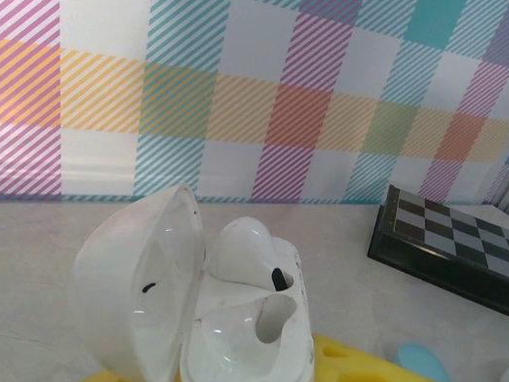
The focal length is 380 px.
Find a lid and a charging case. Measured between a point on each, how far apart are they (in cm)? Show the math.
Lid: pixel (137, 274), depth ≈ 5.4 cm
Charging case: pixel (155, 316), depth ≈ 5.9 cm
Offset in the image plane ≈ 0.7 cm
Depth offset = 5.9 - 5.4 = 0.5 cm
Total distance = √(offset in the image plane² + depth offset²) = √(0.7² + 0.5²) = 0.9 cm
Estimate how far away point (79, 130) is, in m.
0.447
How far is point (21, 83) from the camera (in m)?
0.401
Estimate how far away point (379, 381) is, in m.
0.068
